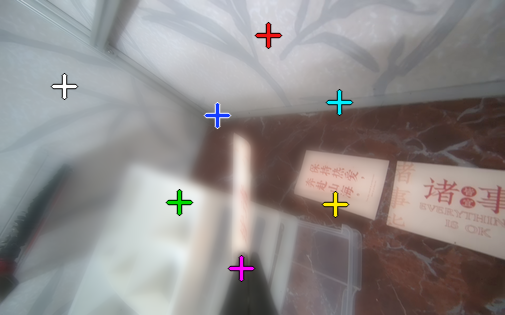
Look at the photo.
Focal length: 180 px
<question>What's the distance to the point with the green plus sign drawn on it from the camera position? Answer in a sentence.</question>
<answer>The estimated depth of the point with the green plus sign drawn on it from the camera is 231 mm.</answer>
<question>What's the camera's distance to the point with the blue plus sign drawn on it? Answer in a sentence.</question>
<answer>The point with the blue plus sign drawn on it sits 722 mm from the camera.</answer>
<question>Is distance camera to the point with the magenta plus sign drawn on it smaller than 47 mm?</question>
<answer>No.</answer>
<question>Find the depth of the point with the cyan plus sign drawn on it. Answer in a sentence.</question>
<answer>The point with the cyan plus sign drawn on it lies at roughly 384 mm from the camera.</answer>
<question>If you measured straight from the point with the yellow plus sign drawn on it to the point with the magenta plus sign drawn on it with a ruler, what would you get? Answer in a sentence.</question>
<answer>From the point with the yellow plus sign drawn on it to the point with the magenta plus sign drawn on it it is 283 mm.</answer>
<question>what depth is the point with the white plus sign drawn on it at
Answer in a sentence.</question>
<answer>The camera depth at the point with the white plus sign drawn on it is 479 mm.</answer>
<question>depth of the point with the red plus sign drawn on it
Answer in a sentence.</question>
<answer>Seen from the camera, the point with the red plus sign drawn on it lies at a depth of 319 mm.</answer>
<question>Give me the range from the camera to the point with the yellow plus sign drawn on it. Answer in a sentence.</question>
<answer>The camera depth at the point with the yellow plus sign drawn on it is 312 mm.</answer>
